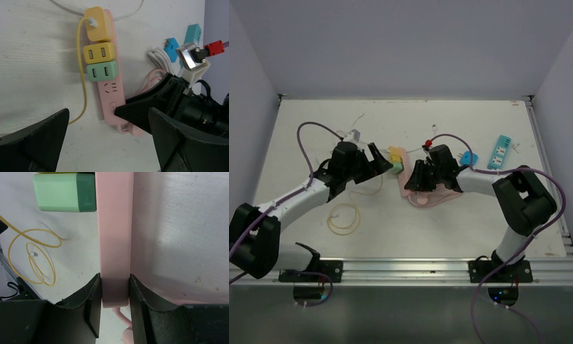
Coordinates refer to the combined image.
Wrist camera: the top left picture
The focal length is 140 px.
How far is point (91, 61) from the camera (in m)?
0.20
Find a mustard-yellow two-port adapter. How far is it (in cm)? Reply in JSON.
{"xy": [99, 52], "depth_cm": 19.2}
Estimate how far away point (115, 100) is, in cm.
25.3
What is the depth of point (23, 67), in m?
0.19
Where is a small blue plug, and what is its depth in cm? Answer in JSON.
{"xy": [171, 48], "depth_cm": 40.9}
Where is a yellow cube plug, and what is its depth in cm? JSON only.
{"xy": [97, 25], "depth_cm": 18.5}
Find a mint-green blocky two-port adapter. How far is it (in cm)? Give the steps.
Location: (102, 70)
Endpoints: (87, 74), (117, 68)
Span in the image = √((117 - 87)² + (74 - 68)²) = 31 px
Real span ≈ 4.5 cm
Depth = focal length × real span / span in the image = 140 × 4.5 / 31 = 20.3 cm
